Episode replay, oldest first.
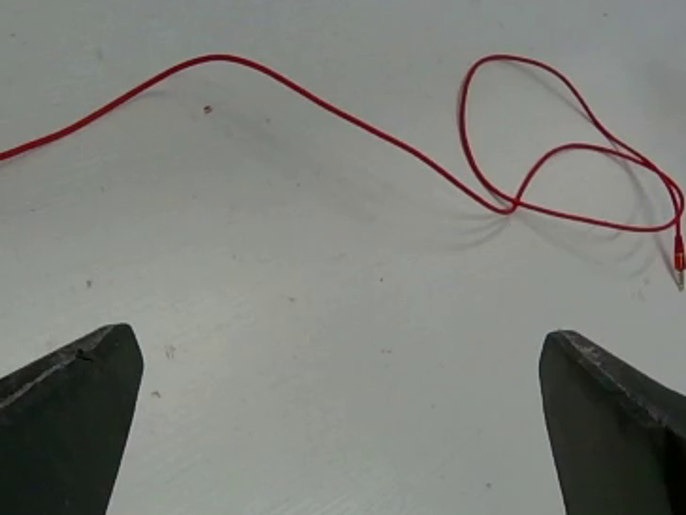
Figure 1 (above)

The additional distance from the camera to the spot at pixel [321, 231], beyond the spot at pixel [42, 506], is 27.5 cm.
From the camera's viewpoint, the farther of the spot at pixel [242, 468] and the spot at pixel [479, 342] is the spot at pixel [479, 342].
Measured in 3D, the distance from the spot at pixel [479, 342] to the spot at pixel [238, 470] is 15.6 cm.
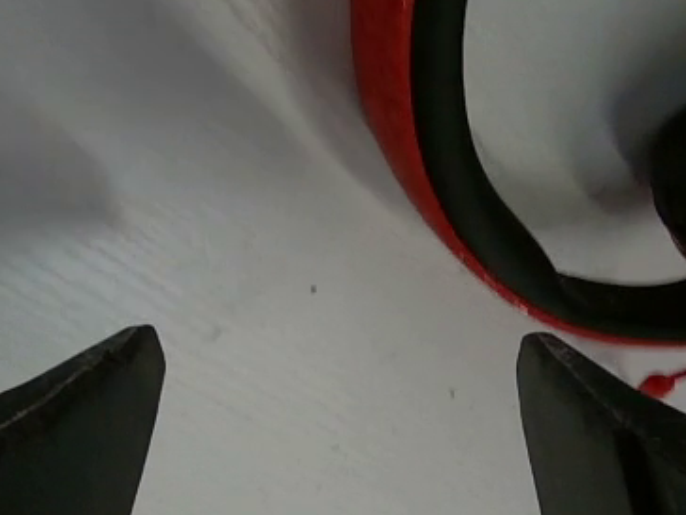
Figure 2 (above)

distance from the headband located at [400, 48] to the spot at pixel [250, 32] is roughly 3.6 cm
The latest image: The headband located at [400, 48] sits 14.6 cm from the camera.
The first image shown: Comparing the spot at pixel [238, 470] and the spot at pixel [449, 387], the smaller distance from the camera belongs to the spot at pixel [238, 470].
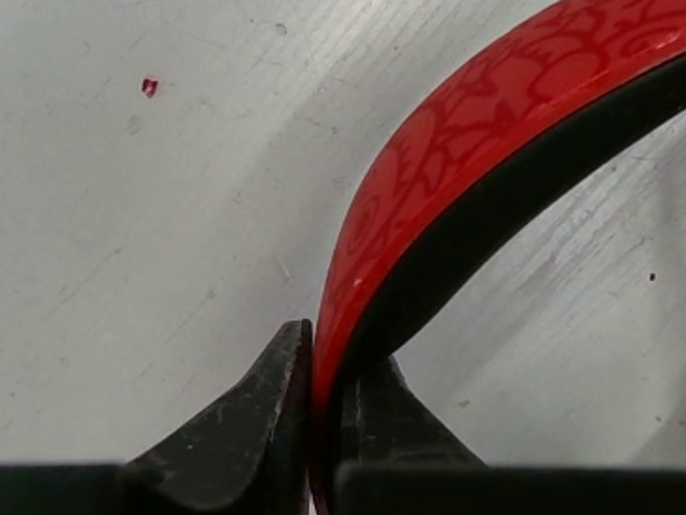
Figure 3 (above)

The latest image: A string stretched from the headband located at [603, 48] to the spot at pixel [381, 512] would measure 7.2 cm.
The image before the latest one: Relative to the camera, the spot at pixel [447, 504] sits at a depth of 27.5 cm.
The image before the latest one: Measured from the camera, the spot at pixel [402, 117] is 15.6 cm away.
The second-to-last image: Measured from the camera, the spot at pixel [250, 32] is 16.1 cm away.
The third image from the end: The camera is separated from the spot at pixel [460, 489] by 36.8 cm.
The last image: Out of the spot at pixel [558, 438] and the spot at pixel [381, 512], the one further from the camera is the spot at pixel [558, 438].
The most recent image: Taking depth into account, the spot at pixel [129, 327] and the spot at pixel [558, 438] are 11.1 cm apart.
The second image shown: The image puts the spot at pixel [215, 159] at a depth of 17.2 cm.
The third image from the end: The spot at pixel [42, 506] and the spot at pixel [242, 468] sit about 21.7 cm from each other.
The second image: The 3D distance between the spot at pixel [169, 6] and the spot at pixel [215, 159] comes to 3.6 cm.
